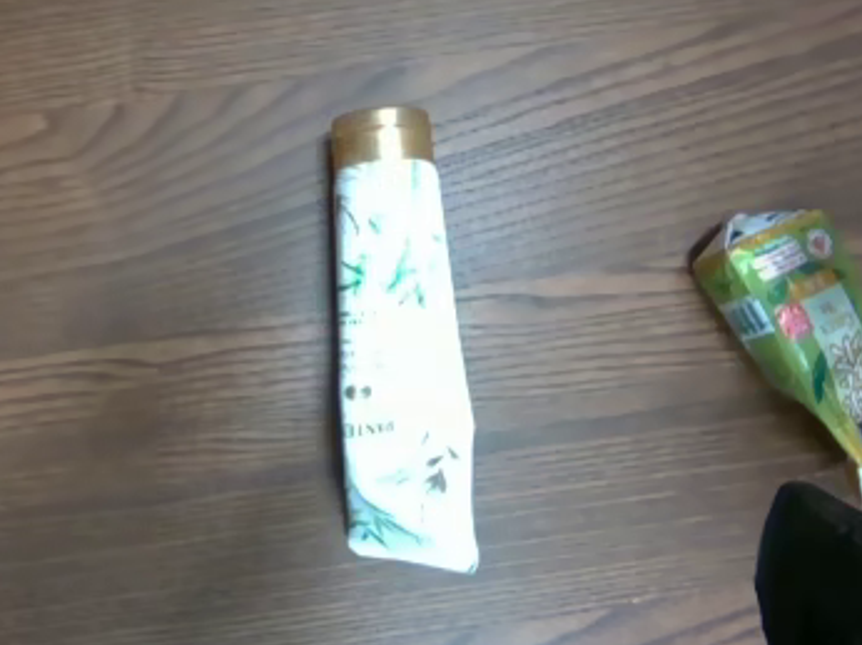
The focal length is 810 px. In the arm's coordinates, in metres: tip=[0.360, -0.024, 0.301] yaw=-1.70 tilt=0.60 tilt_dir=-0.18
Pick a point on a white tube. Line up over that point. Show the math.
White tube: pixel (402, 367)
Going straight down, the gripper lands at: (296, 400)
Error right in the image ≈ 0.046 m
Error up in the image ≈ 0.017 m
Image right, in the arm's axes = (cos(yaw), sin(yaw)) = (cos(-1.70), sin(-1.70)) = (-0.129, -0.992)
Image up, in the arm's axes = (-sin(yaw), cos(yaw)) = (0.992, -0.129)
Move = error right · image right + error up · image up = 0.046 · (-0.129, -0.992) + 0.017 · (0.992, -0.129) = (0.011, -0.048) m
Target = tip + move = (0.360, -0.024) + (0.011, -0.048) = (0.371, -0.072) m
Length of the move = √(0.011² + (-0.048)²) = 0.049 m
Already lined up (within 0.02 m)? 0.049 ≥ 0.02, so no
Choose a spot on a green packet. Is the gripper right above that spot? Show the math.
Green packet: pixel (773, 267)
Going straight down, the gripper lands at: (296, 400)
Error right in the image ≈ 0.217 m
Error up in the image ≈ 0.062 m
Image right, in the arm's axes = (cos(yaw), sin(yaw)) = (cos(-1.70), sin(-1.70)) = (-0.129, -0.992)
Image up, in the arm's axes = (-sin(yaw), cos(yaw)) = (0.992, -0.129)
Move = error right · image right + error up · image up = 0.217 · (-0.129, -0.992) + 0.062 · (0.992, -0.129) = (0.034, -0.223) m
Target = tip + move = (0.360, -0.024) + (0.034, -0.223) = (0.394, -0.247) m
Length of the move = √(0.034² + (-0.223)²) = 0.226 m
Lined up (within 0.02 m)? 0.226 ≥ 0.02, so no
